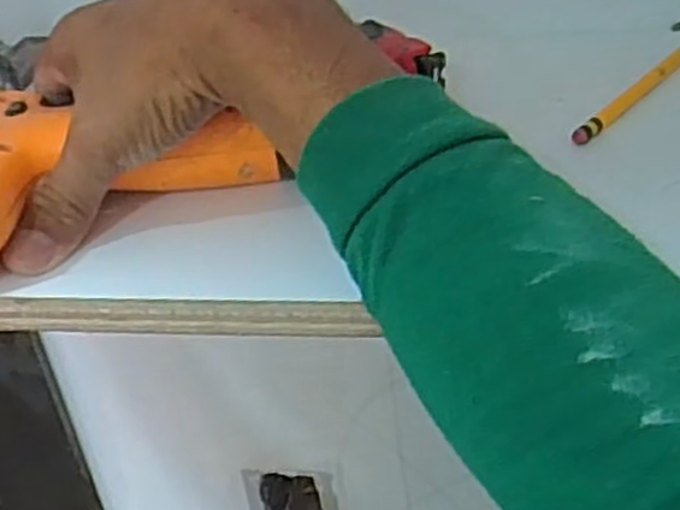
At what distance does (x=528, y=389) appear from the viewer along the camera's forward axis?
0.820 feet

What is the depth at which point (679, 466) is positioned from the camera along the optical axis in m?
0.229

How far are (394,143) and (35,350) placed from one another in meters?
0.573

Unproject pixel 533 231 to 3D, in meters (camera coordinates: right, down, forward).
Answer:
(0.058, -0.007, 0.264)

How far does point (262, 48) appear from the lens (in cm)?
30.7

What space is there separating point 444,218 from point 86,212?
17.0 centimetres

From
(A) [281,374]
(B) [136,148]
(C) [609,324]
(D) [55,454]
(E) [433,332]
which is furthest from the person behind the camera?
(D) [55,454]

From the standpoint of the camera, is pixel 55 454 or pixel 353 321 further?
pixel 55 454

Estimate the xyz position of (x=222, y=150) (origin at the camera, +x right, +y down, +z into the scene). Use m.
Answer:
(-0.050, -0.045, 0.383)

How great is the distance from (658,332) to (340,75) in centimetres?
13.3

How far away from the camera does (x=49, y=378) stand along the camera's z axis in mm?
797

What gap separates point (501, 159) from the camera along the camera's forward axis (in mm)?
284

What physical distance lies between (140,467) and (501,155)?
0.668 meters

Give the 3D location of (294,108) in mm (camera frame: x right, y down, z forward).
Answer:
(-15, -49, 302)

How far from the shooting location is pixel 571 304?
9.87 inches

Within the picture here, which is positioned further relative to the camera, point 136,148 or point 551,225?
point 136,148

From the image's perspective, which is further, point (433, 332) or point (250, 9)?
point (250, 9)

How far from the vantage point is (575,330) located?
247mm

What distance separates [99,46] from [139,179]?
6.2 cm

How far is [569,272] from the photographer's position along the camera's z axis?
10.01 inches

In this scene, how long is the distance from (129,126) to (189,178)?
0.173 feet

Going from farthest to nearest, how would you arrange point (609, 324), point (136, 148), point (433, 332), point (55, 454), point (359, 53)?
point (55, 454) > point (136, 148) > point (359, 53) > point (433, 332) > point (609, 324)

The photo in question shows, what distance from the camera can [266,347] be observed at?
0.759 metres
